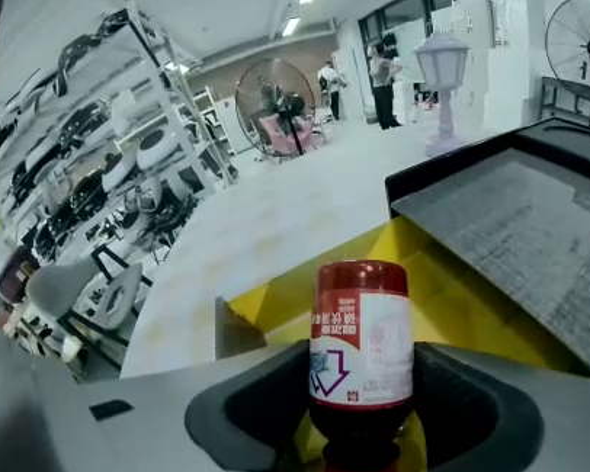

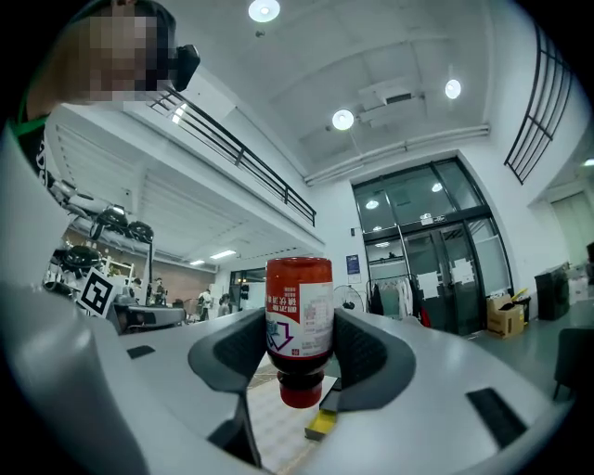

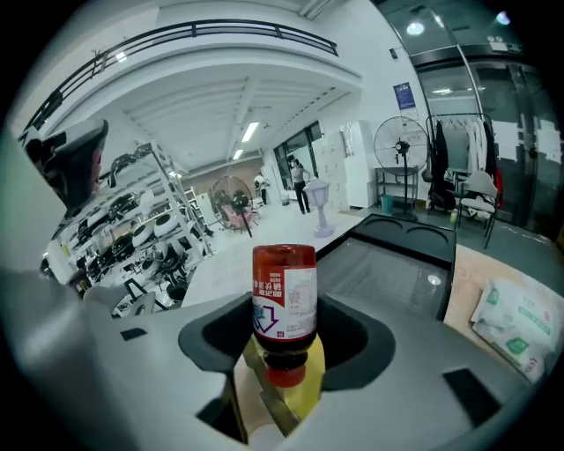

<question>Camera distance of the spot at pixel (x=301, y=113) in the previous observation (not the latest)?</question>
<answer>I'd estimate 10.8 feet.</answer>
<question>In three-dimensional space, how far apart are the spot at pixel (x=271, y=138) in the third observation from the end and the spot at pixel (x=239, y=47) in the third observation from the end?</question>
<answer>About 11.3 feet, straight-line.</answer>
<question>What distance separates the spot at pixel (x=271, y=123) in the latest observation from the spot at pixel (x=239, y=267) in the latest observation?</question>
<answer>roughly 15.6 feet</answer>
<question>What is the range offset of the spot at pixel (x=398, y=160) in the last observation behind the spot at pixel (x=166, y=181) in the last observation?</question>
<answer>Just about 2.6 feet.</answer>
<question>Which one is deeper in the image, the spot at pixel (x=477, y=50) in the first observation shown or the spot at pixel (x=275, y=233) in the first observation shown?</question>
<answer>The spot at pixel (x=477, y=50) in the first observation shown, it's more distant.</answer>
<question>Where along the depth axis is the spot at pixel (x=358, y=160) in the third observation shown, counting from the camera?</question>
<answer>7.2 feet from the camera.</answer>
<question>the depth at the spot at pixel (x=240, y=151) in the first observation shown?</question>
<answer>Estimated at 19.5 feet.</answer>
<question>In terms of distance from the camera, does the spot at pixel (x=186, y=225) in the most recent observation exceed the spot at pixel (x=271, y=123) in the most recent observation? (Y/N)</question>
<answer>N</answer>
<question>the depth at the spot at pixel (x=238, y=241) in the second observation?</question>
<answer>Close to 12.1 feet.</answer>
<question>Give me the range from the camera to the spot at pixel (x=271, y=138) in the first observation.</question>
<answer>12.8 feet from the camera.</answer>
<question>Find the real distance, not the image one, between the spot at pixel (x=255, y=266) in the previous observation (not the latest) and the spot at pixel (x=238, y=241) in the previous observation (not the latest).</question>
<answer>Around 6.4 feet, point to point.</answer>
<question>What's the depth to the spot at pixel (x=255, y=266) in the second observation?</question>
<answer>Close to 17.7 feet.</answer>
